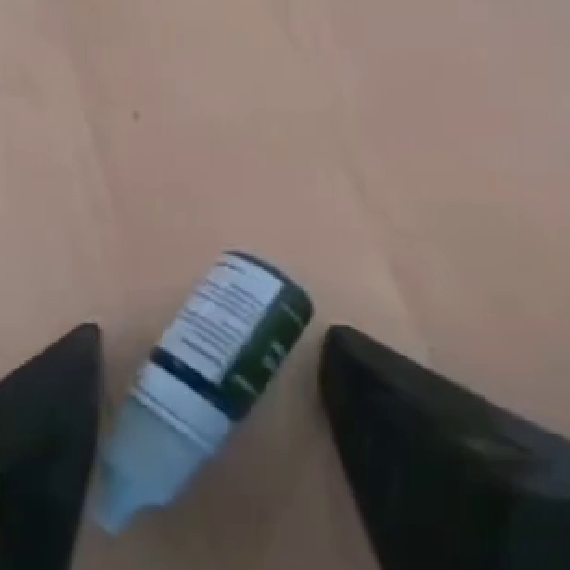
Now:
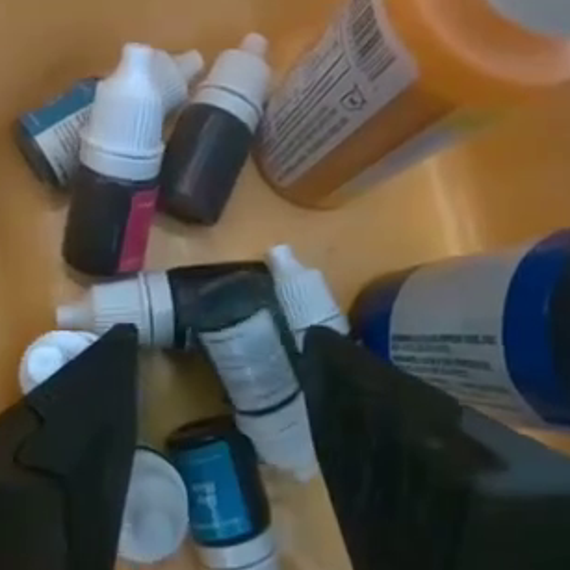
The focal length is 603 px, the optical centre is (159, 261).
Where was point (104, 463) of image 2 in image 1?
on the gripper
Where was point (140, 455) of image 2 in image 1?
moved
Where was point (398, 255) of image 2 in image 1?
out of view
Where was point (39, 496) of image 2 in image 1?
on the gripper
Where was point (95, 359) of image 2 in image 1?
on the gripper
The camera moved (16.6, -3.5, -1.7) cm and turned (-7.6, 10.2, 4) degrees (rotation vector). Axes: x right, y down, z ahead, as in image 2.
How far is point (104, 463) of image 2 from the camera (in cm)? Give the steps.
In image 1: it moves with the camera, so can't triangulate
Depth by eye ≈ 8.0 cm
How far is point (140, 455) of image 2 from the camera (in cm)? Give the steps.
In image 1: it moved, so can't triangulate
Depth by eye ≈ 10.8 cm
